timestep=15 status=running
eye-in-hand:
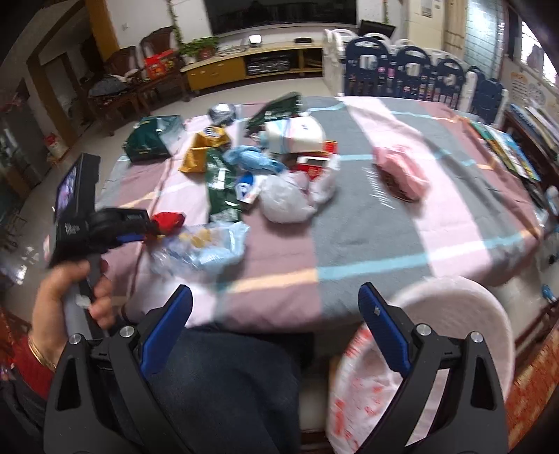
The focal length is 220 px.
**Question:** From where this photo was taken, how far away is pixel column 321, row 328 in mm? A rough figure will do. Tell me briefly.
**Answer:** I'd say 227 mm.

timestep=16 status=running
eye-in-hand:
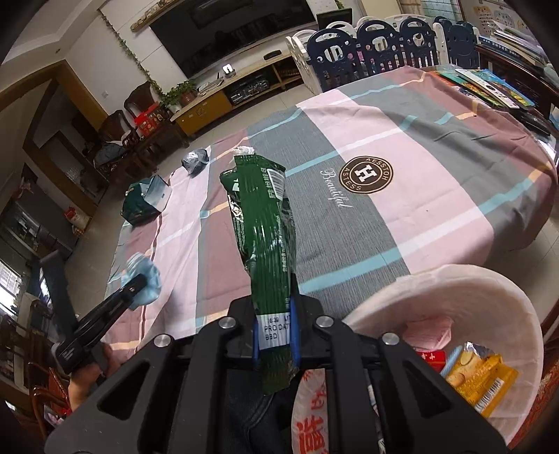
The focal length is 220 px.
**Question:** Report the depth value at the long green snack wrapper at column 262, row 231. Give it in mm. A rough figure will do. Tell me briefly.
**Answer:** About 95 mm from the camera.

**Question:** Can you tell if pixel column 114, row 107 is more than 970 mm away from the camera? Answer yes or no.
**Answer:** yes

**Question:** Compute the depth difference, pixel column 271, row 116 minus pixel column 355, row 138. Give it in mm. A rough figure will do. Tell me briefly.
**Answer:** Pixel column 271, row 116 sits 195 mm further back.

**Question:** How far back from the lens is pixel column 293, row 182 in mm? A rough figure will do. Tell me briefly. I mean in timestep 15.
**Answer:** Roughly 259 mm.

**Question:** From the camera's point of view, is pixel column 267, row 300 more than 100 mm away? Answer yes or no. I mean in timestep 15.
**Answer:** yes

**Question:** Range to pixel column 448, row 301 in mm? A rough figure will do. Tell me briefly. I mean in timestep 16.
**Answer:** Estimated at 180 mm.

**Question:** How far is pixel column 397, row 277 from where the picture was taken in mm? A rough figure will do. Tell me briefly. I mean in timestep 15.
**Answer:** Estimated at 228 mm.

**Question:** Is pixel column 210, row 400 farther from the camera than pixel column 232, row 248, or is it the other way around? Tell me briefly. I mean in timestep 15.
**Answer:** Pixel column 232, row 248, it's more distant.

